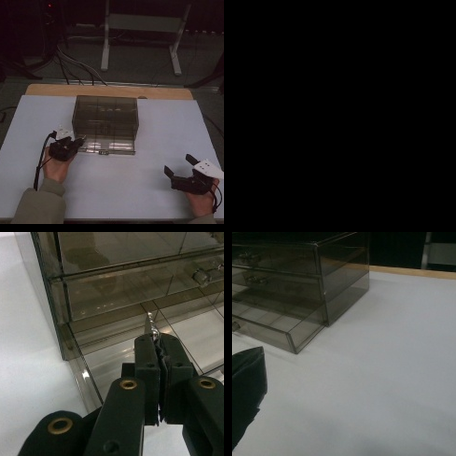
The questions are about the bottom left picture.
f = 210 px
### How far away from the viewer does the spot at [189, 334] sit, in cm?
17.9 centimetres

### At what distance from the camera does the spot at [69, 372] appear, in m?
0.154 metres

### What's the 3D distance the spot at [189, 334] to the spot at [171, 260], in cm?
7.7 centimetres

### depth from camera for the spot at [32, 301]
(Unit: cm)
19.1 centimetres

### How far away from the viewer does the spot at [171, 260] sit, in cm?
12.5 centimetres

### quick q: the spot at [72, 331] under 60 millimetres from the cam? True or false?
False

